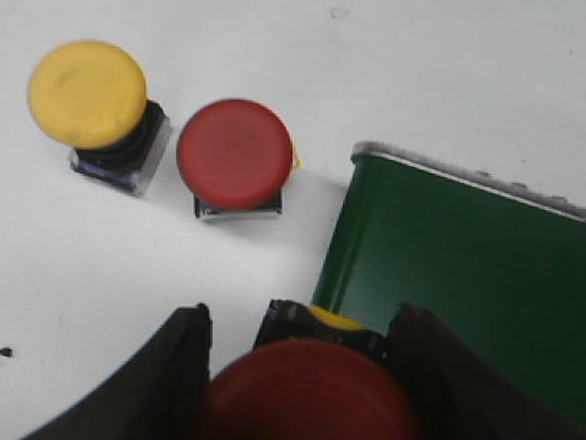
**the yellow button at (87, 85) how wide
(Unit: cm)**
Around 3.8 centimeters

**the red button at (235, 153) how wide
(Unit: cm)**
Around 3.8 centimeters

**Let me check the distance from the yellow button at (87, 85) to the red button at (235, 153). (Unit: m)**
Around 0.054 meters

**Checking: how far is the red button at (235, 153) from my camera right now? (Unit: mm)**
Around 199 millimeters

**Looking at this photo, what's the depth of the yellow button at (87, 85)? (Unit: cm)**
Around 20.2 centimeters

